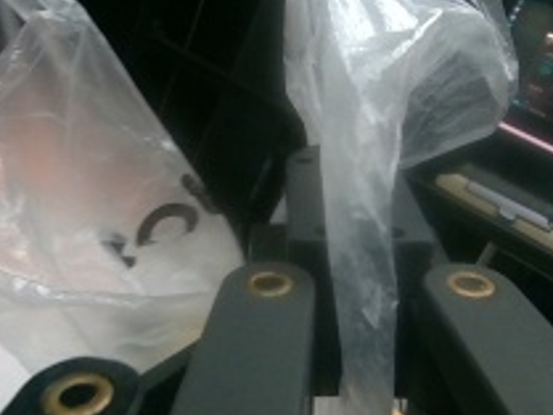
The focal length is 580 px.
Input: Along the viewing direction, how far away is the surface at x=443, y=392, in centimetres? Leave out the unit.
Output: 6.9
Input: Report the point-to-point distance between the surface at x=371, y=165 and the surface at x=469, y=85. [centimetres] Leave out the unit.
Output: 2.6
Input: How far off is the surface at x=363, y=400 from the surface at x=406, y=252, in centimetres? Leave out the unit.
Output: 2.1
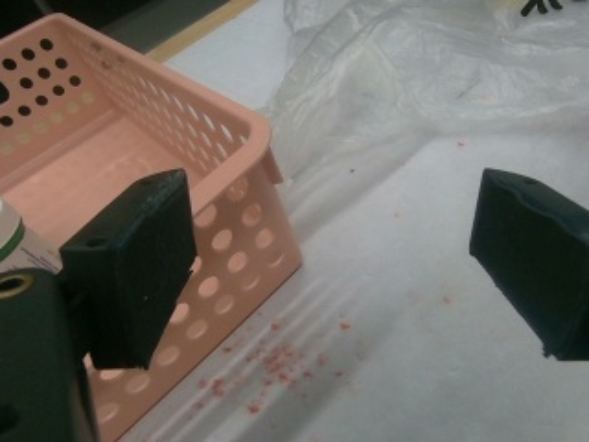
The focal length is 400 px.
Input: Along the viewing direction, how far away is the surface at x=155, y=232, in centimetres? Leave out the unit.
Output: 8.5
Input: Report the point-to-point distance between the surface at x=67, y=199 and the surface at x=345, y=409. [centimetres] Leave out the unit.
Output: 24.7
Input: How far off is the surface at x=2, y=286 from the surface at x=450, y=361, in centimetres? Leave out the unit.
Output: 14.4
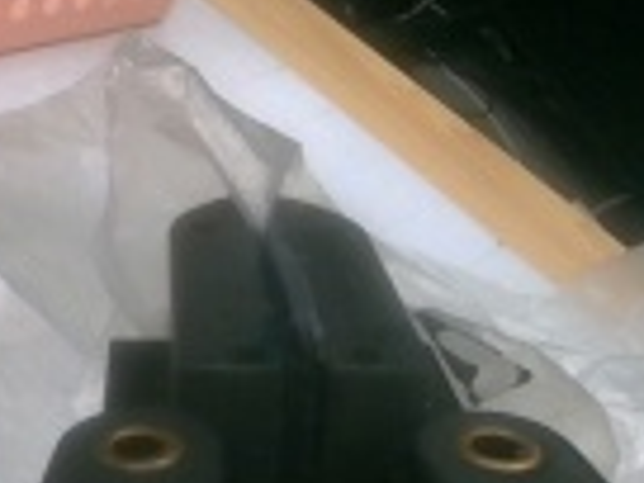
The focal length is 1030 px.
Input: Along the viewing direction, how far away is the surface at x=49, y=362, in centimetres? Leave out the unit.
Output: 27.6
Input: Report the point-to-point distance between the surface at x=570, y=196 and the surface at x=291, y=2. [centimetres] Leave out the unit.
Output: 142.5
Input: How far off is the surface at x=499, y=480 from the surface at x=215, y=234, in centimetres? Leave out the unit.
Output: 4.8
